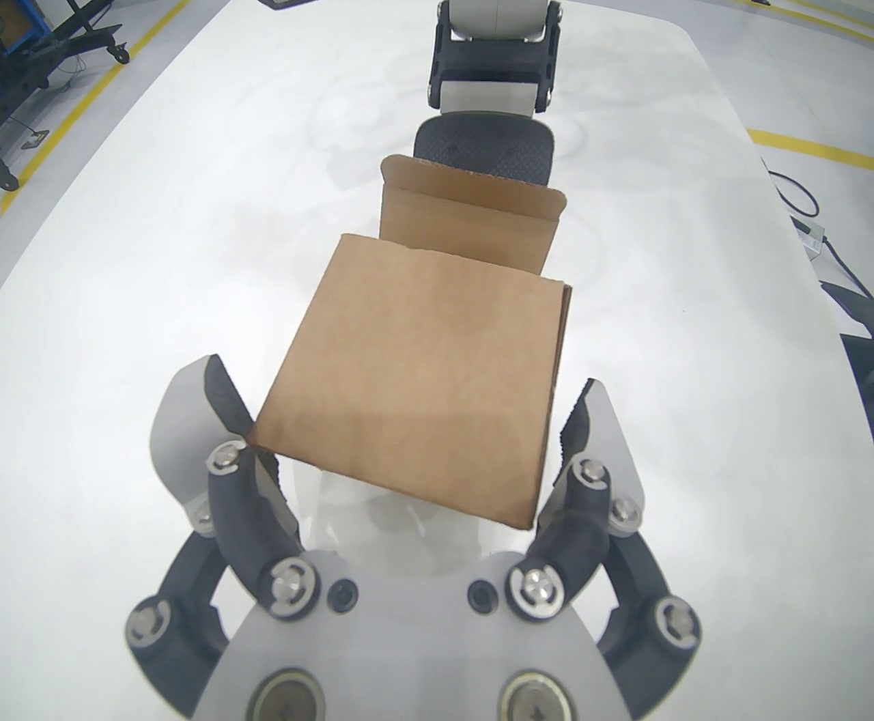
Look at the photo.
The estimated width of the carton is 8.3 centimeters.
